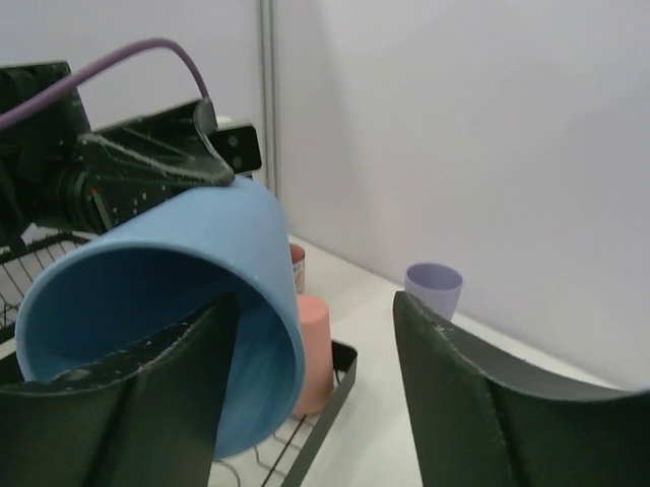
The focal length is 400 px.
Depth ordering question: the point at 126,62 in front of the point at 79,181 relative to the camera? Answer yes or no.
no
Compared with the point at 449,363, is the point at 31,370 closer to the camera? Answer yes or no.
no
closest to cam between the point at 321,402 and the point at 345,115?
the point at 321,402
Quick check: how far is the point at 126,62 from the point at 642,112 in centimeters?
77.2 cm
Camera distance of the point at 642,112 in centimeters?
47.3 cm
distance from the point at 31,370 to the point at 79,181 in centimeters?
18.2 cm
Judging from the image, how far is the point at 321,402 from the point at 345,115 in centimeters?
54.3 cm
